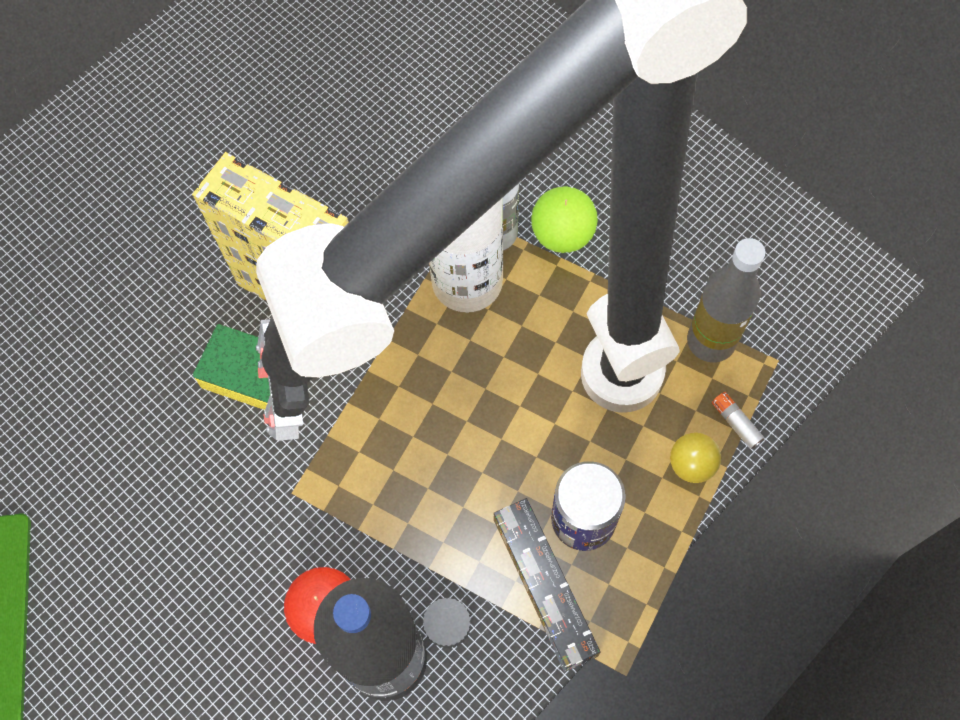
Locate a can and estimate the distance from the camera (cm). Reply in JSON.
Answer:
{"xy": [587, 505], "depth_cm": 118.7}

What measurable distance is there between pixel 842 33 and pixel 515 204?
147.0 cm

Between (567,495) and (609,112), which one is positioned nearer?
(567,495)

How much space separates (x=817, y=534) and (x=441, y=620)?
1073 millimetres

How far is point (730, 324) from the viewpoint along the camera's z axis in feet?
4.118

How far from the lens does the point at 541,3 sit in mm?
1563

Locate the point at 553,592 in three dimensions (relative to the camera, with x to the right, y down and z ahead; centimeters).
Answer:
(7.9, 25.0, 122.6)

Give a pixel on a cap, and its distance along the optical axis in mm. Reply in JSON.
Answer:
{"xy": [447, 623], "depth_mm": 1232}

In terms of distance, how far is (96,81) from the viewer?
1.530 metres

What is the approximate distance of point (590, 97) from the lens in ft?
2.309

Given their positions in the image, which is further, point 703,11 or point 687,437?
point 687,437

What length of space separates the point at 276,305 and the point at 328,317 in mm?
46

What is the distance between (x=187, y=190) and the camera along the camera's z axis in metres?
1.465

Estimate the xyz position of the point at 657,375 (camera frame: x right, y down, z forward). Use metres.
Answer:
(0.206, 0.018, 1.319)

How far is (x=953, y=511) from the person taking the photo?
2.091 m

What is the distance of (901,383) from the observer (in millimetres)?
2185

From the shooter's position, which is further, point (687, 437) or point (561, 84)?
point (687, 437)

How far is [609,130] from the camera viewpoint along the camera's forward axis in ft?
4.874

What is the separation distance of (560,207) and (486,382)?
0.227m
